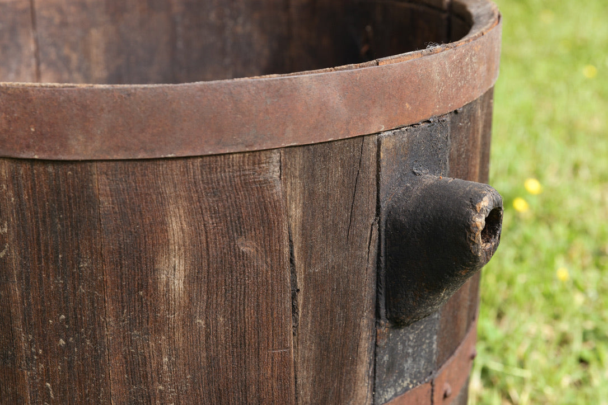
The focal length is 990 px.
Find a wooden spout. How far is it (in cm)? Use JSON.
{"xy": [436, 242], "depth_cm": 68.1}
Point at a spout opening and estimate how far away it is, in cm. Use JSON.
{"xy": [492, 227], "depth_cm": 69.7}
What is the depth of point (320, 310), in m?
0.696
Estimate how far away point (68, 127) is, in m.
0.622
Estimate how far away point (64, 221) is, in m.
0.645
